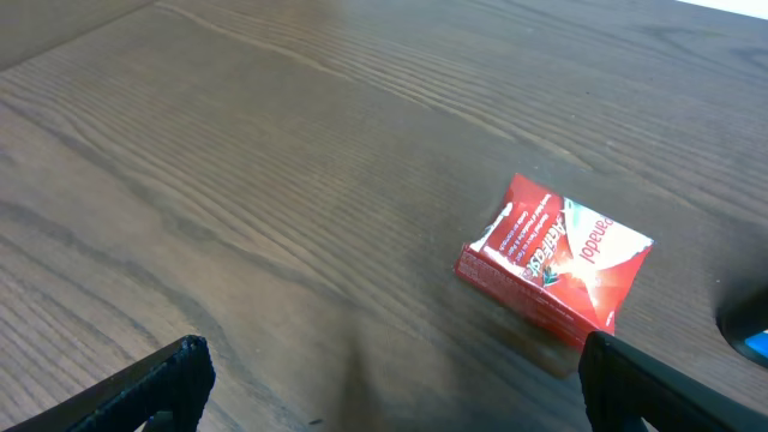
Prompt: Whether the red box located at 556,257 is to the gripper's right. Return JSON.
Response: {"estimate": true}

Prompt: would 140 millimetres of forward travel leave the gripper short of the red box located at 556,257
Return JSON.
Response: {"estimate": false}

